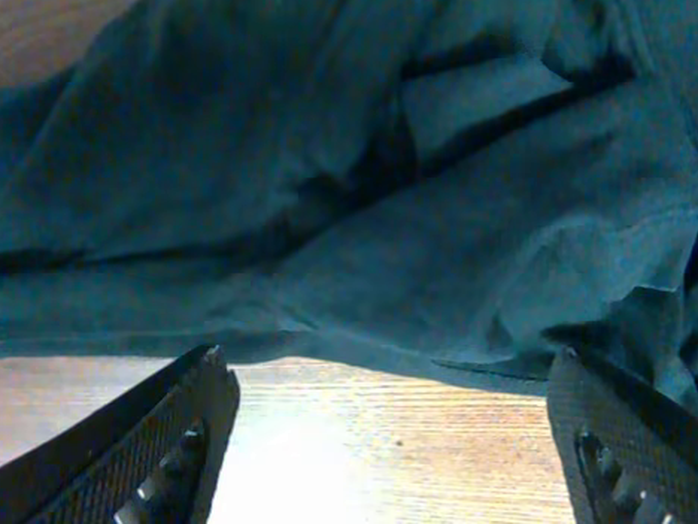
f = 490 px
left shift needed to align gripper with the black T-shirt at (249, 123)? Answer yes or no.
yes
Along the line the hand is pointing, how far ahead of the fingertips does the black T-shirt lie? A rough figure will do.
124 millimeters
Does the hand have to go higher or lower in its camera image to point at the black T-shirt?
up
